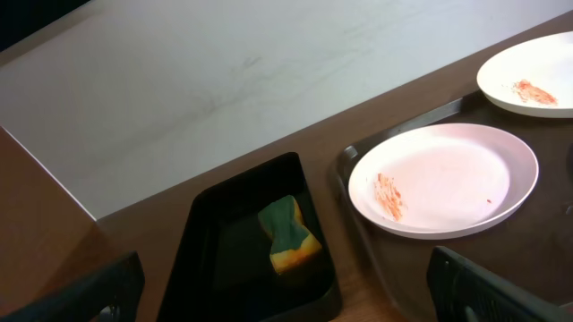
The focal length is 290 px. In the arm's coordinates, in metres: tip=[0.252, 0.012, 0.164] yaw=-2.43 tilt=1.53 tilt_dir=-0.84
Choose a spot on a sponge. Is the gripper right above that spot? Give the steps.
Sponge: at (295, 246)
Where the gripper would land: below the picture
Error right in the picture ≈ -0.055 m
Error up in the picture ≈ 0.164 m
Picture right, in the arm's axes = (cos(yaw), sin(yaw)) = (cos(-2.43), sin(-2.43)) = (-0.757, -0.653)
Picture up, in the arm's axes = (-sin(yaw), cos(yaw)) = (0.653, -0.757)
Move = error right · picture right + error up · picture up = -0.055 · (-0.757, -0.653) + 0.164 · (0.653, -0.757) = (0.149, -0.088) m
Target = tip + move = (0.252, 0.012) + (0.149, -0.088) = (0.401, -0.076) m
Length of the move = √(0.149² + (-0.088)²) = 0.173 m
Lined up (within 0.02 m)? 0.173 ≥ 0.02, so no
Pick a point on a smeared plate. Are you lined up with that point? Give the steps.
Smeared plate: at (460, 168)
Where the gripper would land: below the picture
Error right in the picture ≈ 0.146 m
Error up in the picture ≈ 0.224 m
Picture right, in the arm's axes = (cos(yaw), sin(yaw)) = (cos(-2.43), sin(-2.43)) = (-0.757, -0.653)
Picture up, in the arm's axes = (-sin(yaw), cos(yaw)) = (0.653, -0.757)
Move = error right · picture right + error up · picture up = 0.146 · (-0.757, -0.653) + 0.224 · (0.653, -0.757) = (0.036, -0.265) m
Target = tip + move = (0.252, 0.012) + (0.036, -0.265) = (0.288, -0.253) m
Length of the move = √(0.036² + (-0.265)²) = 0.267 m
Lined up (within 0.02 m)? 0.267 ≥ 0.02, so no
